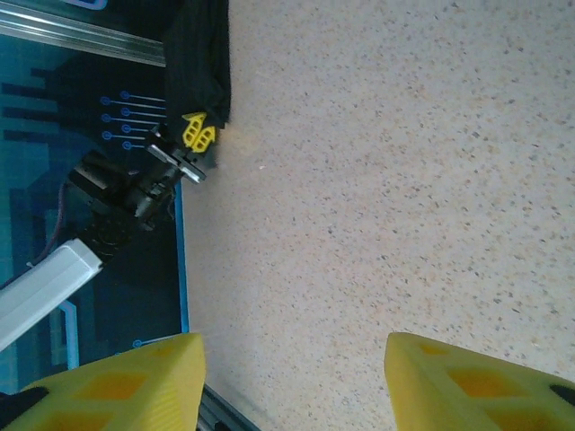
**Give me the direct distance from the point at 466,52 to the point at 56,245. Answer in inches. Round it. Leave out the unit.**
29

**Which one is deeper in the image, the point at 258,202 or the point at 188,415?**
point at 258,202

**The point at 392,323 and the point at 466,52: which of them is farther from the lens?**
point at 392,323

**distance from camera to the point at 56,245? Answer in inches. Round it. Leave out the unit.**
27

